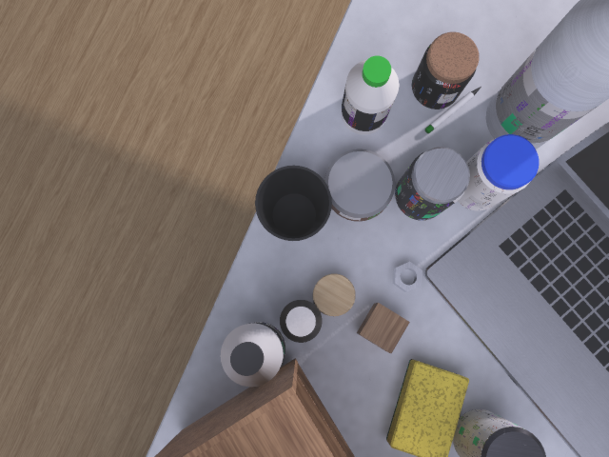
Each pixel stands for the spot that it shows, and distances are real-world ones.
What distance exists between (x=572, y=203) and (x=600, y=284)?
104 millimetres

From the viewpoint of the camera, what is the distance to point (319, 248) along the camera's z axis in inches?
29.65

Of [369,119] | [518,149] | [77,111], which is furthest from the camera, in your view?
[77,111]

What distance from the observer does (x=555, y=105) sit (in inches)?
24.31

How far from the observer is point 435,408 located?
691mm

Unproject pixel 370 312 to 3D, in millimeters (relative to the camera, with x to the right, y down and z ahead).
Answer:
(78, 100, 719)

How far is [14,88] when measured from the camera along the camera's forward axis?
4.972 feet

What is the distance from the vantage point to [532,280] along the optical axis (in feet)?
2.416

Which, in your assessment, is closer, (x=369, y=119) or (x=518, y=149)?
(x=518, y=149)

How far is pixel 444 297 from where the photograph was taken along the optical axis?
735 millimetres

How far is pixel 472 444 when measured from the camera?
640 mm

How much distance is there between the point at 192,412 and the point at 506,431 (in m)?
0.356

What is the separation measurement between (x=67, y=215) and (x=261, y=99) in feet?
1.809

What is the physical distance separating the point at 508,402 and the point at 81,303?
1.053 metres

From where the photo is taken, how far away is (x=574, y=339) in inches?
28.65

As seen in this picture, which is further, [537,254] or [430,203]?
[537,254]

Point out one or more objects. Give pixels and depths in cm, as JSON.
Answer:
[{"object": "jar", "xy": [445, 69], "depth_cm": 68.3}, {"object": "block", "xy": [383, 327], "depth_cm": 69.8}]

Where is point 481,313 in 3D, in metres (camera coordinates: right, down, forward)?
(0.212, 0.102, 0.731)
